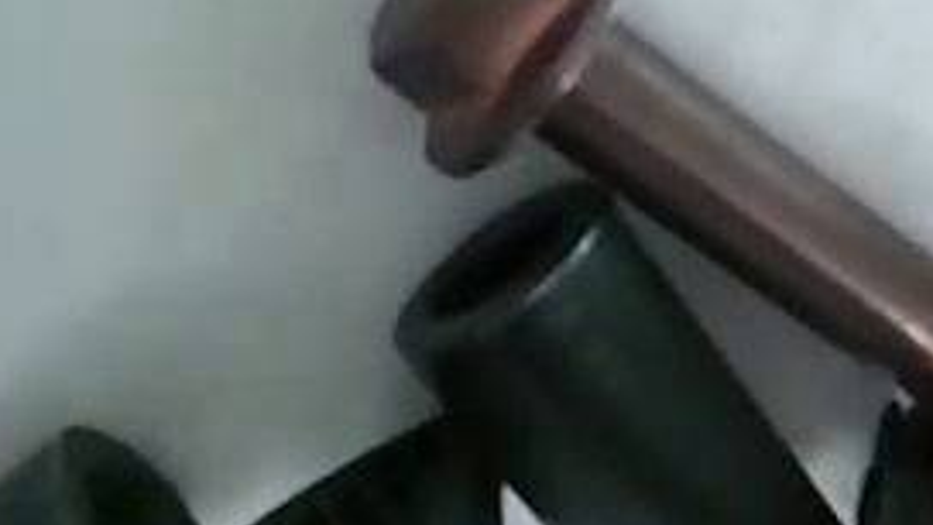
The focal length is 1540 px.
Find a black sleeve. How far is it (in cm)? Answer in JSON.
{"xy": [629, 434], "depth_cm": 10.7}
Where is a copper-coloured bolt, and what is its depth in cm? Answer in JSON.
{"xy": [787, 217], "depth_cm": 11.1}
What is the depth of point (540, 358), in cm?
10.5
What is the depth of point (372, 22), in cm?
10.8
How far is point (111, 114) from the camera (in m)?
0.109
